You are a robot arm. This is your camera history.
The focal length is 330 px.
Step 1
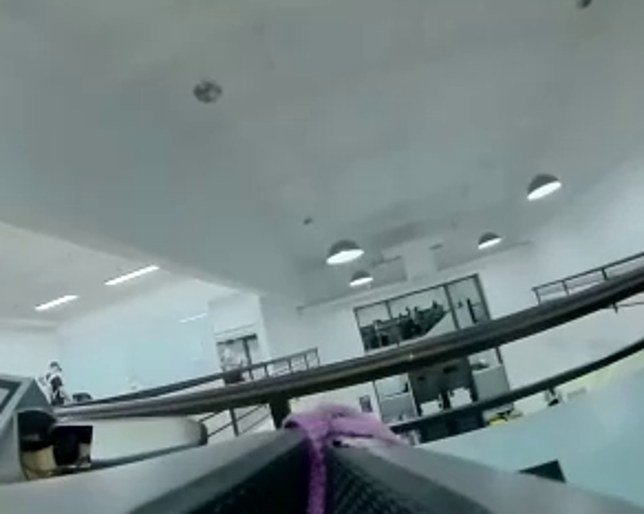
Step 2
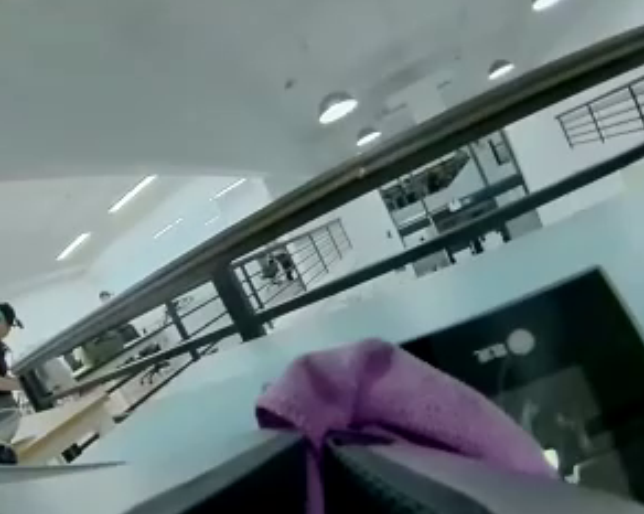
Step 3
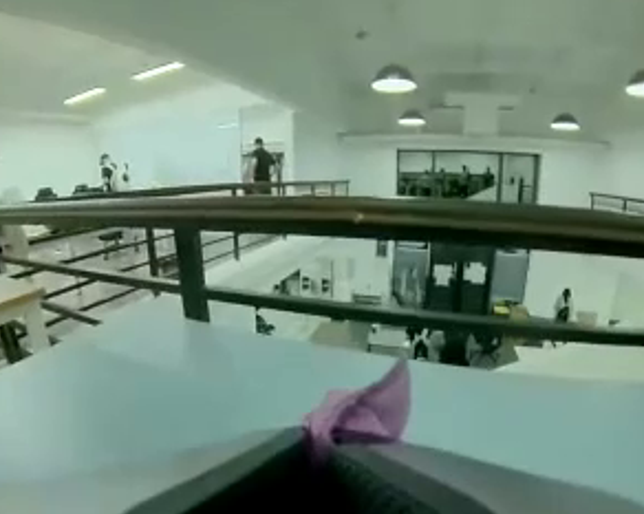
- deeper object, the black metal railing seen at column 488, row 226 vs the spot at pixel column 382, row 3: the spot at pixel column 382, row 3
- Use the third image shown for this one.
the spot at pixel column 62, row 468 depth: 1.0 feet
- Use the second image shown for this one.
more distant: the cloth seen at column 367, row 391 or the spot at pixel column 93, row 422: the spot at pixel column 93, row 422
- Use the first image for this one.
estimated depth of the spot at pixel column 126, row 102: 8.6 feet
